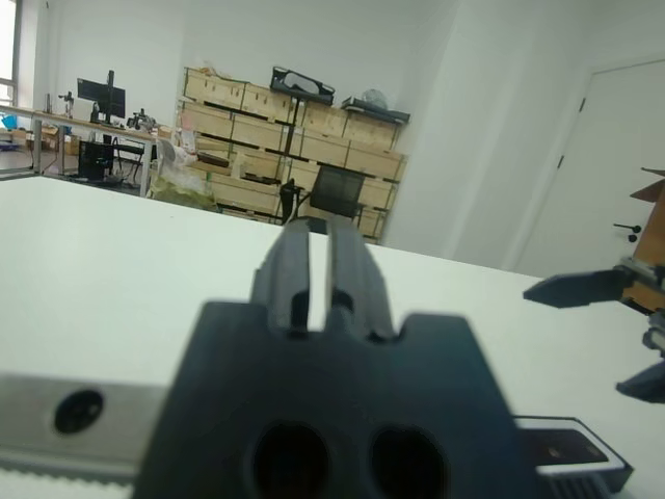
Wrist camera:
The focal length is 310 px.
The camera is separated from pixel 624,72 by 218 cm.
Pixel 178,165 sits 213 cm from the camera.
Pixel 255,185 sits 305 cm from the camera.
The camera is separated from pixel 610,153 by 221 cm.
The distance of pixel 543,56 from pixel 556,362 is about 335 cm.
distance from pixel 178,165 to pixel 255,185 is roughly 98 cm
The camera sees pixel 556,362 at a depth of 36 cm.
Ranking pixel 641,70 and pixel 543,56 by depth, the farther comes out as pixel 543,56.
